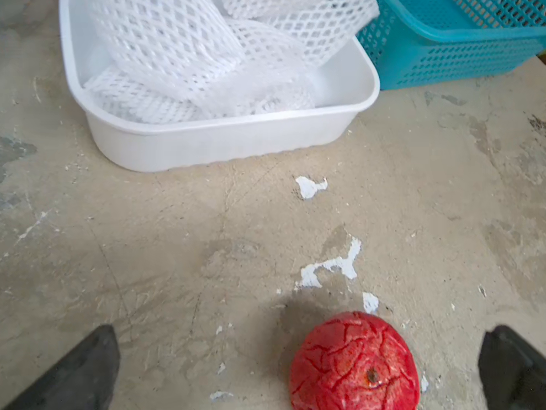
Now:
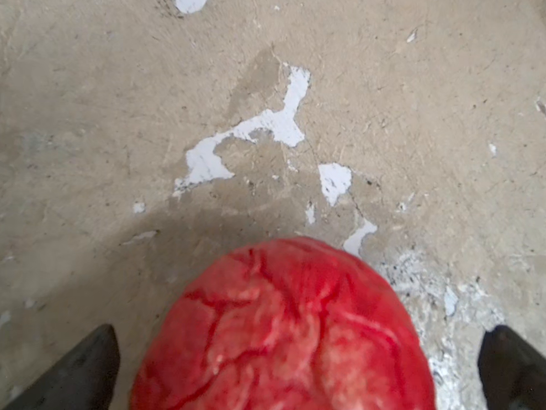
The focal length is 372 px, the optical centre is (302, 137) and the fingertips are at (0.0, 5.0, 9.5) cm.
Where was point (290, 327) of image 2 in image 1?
[373, 333]
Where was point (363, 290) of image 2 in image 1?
[396, 334]
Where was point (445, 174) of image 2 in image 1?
[426, 314]
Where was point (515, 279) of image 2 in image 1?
[460, 383]
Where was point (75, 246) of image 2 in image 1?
[250, 303]
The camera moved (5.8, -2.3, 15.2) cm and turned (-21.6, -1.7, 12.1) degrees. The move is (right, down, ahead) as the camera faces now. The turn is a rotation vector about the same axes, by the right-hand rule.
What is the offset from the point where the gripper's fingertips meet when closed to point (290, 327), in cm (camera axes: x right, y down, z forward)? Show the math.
Same point in image 1: (373, 333)
Lens distortion: small, but non-square pixels can throw off triangulation
Depth ≈ 6.9 cm
Right of the camera ≈ -0.2 cm
Down from the camera ≈ 3.3 cm
Offset = (right, down, depth) − fingertips = (-0.2, 3.3, 6.9) − (0.0, 5.0, 9.5) = (-0.2, -1.7, -2.6) cm
Would the fingertips close on that exact spot? no
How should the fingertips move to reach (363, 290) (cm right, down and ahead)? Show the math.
Same point in image 1: (396, 334)
Lens distortion: small, but non-square pixels can throw off triangulation
Depth ≈ 7.7 cm
Right of the camera ≈ 1.3 cm
Down from the camera ≈ 3.0 cm
Offset = (right, down, depth) − fingertips = (1.3, 3.0, 7.7) − (0.0, 5.0, 9.5) = (1.3, -2.0, -1.8) cm
Would the fingertips close on that exact spot? no
